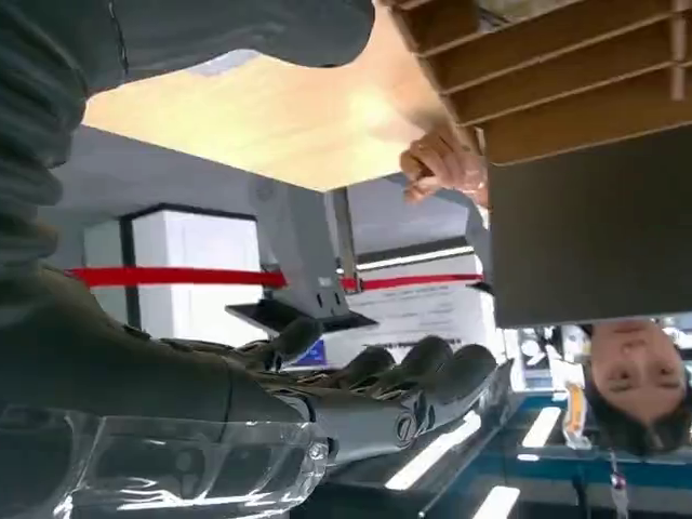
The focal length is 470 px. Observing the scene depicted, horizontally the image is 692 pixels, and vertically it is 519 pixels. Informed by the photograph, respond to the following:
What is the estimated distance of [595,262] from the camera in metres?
0.302

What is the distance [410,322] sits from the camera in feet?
26.742

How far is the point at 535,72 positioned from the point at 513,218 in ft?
0.434

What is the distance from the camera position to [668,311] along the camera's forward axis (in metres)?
0.269

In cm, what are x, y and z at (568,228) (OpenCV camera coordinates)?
(15.6, -2.2, 31.9)

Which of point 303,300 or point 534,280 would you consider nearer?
point 534,280

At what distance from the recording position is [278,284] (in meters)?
1.636

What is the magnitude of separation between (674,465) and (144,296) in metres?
4.579

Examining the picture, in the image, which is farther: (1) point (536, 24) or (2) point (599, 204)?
(2) point (599, 204)

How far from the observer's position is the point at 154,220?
355.5 centimetres

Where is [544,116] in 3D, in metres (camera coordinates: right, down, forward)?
(0.110, -0.079, 0.251)

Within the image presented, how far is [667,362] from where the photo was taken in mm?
765

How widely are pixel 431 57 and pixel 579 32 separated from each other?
0.065 meters

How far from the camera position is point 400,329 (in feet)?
27.024

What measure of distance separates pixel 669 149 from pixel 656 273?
0.090 meters

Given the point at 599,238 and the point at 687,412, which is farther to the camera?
the point at 687,412

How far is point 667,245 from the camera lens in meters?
0.283

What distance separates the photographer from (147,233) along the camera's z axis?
3.581m

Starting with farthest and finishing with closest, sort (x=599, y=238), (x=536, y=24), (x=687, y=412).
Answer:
(x=687, y=412), (x=599, y=238), (x=536, y=24)

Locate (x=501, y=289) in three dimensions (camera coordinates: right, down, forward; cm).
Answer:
(11.1, 2.1, 32.7)

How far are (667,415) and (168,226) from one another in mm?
3375

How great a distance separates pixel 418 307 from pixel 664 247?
26.040 feet

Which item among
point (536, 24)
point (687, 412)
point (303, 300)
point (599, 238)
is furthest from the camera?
point (303, 300)
